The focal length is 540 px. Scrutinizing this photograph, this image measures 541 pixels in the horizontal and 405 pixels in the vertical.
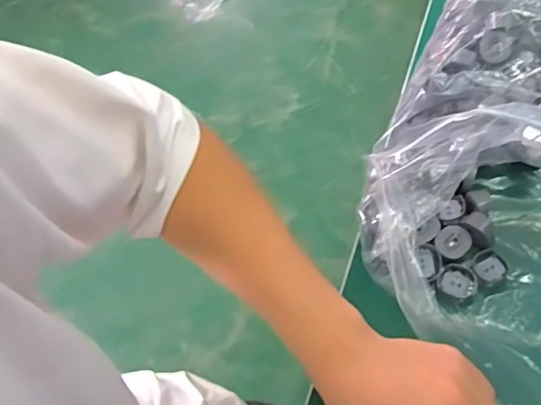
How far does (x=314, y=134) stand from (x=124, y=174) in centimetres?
105.8

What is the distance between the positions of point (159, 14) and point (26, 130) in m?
1.467

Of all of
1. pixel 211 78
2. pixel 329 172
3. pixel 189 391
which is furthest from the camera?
pixel 211 78

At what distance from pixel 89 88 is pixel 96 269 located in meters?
0.942

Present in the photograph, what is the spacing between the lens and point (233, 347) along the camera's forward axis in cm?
110.1

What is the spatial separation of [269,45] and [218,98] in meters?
0.223

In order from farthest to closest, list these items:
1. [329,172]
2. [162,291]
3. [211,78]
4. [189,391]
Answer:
[211,78]
[329,172]
[162,291]
[189,391]

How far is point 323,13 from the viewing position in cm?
151.3

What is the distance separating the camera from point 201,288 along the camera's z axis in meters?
1.151

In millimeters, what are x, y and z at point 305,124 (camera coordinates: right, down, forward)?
(92, -201, 1369)

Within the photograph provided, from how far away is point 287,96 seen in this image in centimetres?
137.6

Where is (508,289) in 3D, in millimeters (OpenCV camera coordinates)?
(179, 65, 391)

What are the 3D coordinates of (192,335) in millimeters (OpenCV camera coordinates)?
(-150, 262, 1124)

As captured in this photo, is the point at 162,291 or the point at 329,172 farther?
the point at 329,172

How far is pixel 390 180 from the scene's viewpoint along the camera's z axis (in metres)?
0.411

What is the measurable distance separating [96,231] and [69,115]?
0.258 ft

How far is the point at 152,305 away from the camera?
3.790 feet

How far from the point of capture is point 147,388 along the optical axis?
505 millimetres

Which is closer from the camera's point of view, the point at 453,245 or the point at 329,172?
the point at 453,245

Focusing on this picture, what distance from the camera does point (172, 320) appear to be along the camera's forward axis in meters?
1.141

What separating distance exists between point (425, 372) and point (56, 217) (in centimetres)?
22.1

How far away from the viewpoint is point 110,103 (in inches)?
12.23

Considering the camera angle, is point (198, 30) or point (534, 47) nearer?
point (534, 47)
